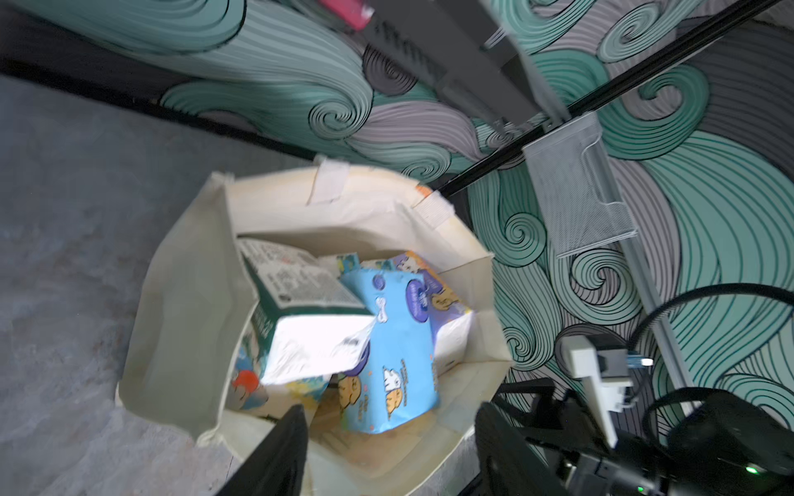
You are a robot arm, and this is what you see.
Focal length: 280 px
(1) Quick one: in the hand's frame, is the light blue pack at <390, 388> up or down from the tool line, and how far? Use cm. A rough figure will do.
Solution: It's 14 centimeters down.
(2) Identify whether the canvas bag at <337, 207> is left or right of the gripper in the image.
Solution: Left, judging by the image.
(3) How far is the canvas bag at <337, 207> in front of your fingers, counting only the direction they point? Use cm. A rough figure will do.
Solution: 21 centimeters ahead.
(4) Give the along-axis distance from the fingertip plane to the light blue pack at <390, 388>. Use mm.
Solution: 124 millimeters forward.
